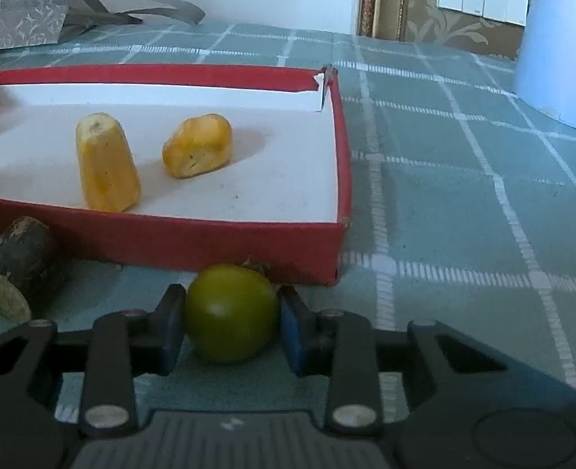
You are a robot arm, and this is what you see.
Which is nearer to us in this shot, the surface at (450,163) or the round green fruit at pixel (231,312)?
the round green fruit at pixel (231,312)
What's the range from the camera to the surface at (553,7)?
35.5 cm
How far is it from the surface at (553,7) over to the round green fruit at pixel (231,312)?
47.7 cm
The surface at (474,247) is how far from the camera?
22.0 cm
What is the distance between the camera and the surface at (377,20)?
62.2 cm
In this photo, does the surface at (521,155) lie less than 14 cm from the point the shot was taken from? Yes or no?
no
